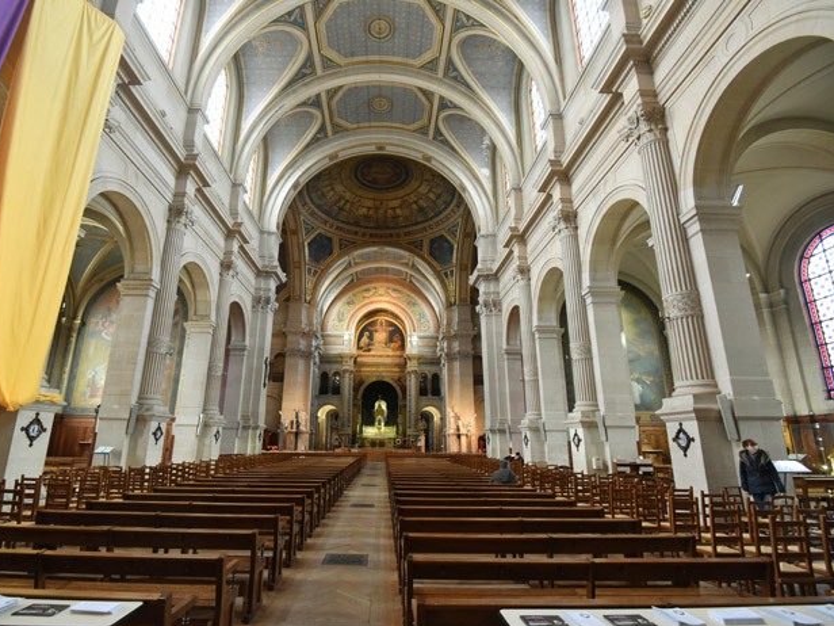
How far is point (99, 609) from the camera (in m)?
1.516
